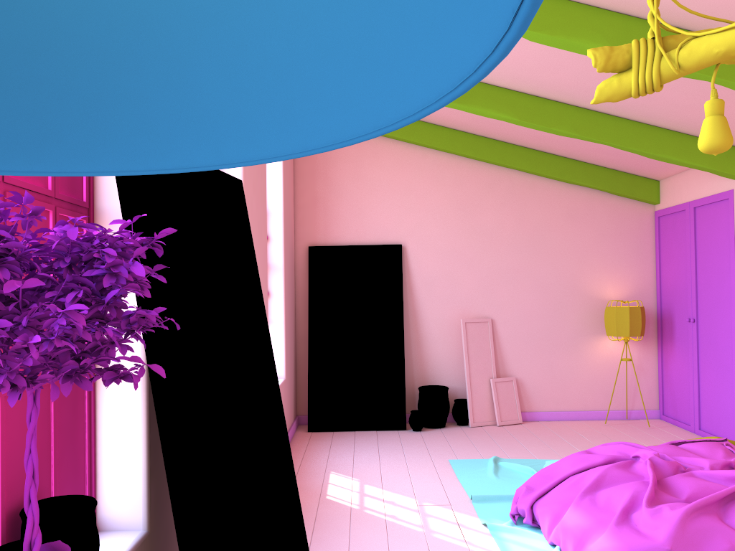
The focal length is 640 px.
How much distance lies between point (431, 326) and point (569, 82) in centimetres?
339

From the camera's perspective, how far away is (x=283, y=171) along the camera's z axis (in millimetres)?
6850

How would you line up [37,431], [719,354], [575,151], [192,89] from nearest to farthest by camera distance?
[192,89], [37,431], [719,354], [575,151]

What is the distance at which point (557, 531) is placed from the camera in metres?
3.89

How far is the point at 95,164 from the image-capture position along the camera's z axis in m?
0.48

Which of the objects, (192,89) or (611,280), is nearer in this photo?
(192,89)

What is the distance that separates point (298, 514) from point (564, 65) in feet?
13.4

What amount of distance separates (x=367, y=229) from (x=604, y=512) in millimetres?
4797

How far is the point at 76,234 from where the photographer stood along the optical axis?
93 cm

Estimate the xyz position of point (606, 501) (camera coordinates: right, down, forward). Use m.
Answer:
(1.46, 1.34, 3.88)

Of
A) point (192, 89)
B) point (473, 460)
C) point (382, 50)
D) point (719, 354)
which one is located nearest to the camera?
point (382, 50)

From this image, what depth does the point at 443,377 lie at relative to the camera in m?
7.86

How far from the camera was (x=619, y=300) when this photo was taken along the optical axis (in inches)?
302

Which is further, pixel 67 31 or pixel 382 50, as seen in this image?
pixel 67 31

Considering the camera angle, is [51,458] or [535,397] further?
[535,397]

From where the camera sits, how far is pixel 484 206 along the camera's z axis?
25.9ft

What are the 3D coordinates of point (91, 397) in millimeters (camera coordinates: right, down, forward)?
(-1051, 435, 2424)

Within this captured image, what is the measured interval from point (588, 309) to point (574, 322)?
0.23 metres

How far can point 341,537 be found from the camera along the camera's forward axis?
4182 mm

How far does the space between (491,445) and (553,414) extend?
158 cm

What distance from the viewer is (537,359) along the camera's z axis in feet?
25.8

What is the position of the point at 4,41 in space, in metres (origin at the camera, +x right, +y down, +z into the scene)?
(-0.26, -0.17, 0.46)

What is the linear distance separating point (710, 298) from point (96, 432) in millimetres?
6341
